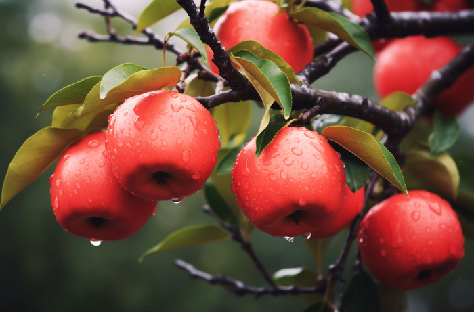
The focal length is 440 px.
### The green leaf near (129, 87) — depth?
30.1 cm

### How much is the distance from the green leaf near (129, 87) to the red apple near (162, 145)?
4.6 cm

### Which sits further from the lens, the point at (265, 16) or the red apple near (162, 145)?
the point at (265, 16)

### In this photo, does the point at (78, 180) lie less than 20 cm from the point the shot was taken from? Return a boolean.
false

